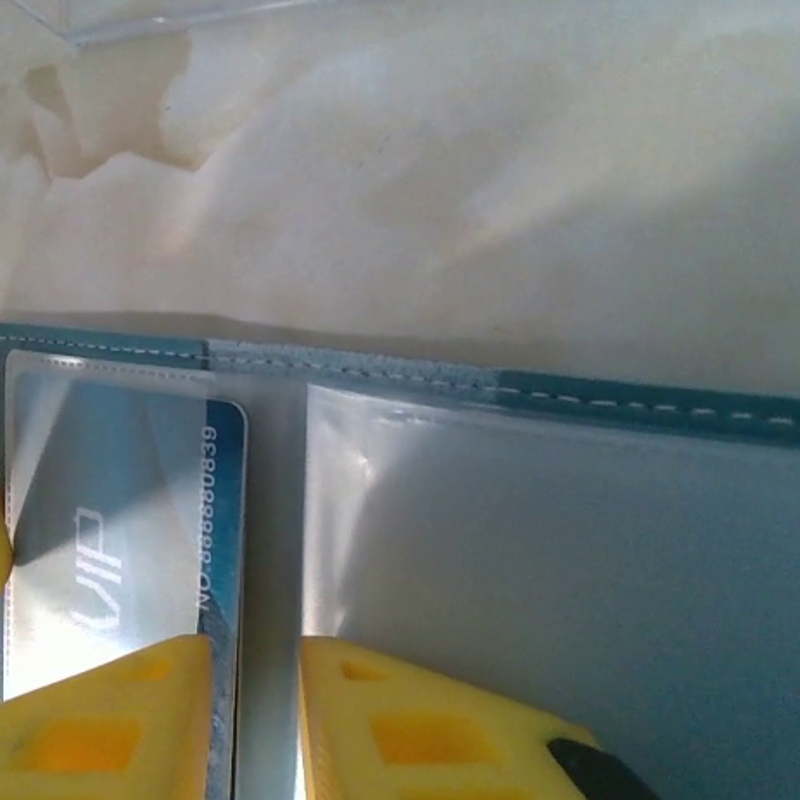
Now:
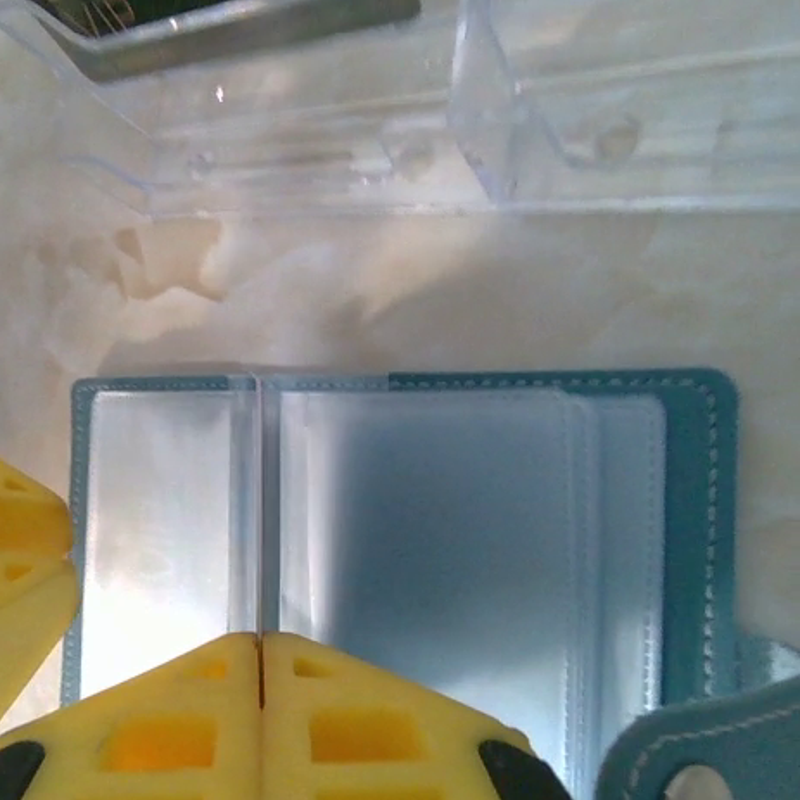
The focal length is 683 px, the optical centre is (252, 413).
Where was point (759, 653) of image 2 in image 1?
out of view
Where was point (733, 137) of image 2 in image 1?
out of view
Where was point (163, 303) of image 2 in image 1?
[105, 180]
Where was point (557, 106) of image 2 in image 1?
out of view
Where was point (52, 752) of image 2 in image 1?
on the gripper
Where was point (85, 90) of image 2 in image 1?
out of view
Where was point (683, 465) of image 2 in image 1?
out of view
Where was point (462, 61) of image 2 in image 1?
out of view
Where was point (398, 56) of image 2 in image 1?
out of view
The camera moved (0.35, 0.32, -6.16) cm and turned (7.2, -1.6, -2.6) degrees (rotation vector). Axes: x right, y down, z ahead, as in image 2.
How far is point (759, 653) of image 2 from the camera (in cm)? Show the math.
In image 1: out of view, so can't triangulate
Estimated depth ≈ 10.3 cm
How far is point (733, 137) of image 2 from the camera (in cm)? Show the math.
In image 1: out of view, so can't triangulate
Estimated depth ≈ 10.8 cm
